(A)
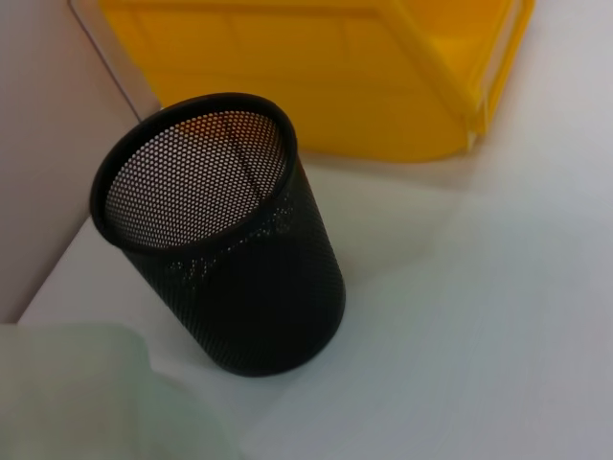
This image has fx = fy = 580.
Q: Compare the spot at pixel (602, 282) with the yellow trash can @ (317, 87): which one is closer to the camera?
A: The spot at pixel (602, 282).
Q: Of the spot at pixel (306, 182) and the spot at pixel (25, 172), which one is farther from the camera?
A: The spot at pixel (25, 172).
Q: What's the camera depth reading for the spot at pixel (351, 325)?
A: About 278 mm.
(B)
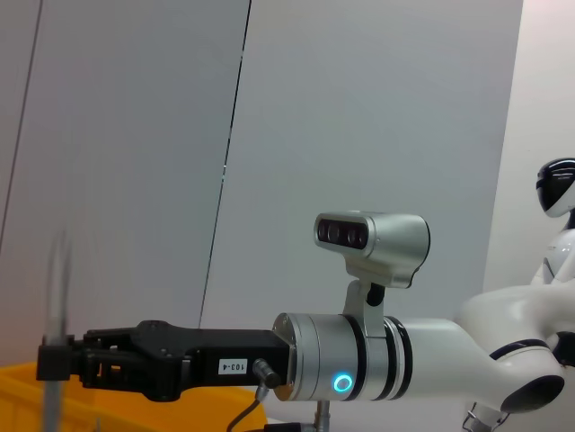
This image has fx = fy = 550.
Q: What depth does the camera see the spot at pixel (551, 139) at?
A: About 2386 mm.
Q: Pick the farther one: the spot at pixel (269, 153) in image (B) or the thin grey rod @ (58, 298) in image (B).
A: The spot at pixel (269, 153) in image (B).
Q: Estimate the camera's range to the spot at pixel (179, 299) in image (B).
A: About 787 mm.
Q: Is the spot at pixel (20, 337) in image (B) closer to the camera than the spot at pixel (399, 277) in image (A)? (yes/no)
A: No.
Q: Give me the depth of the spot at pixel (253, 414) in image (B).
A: About 493 mm.
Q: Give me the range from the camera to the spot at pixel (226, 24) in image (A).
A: About 290 mm.
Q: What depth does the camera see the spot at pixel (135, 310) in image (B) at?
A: About 683 mm.
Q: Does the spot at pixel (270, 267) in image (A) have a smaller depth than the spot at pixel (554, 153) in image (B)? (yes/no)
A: Yes.
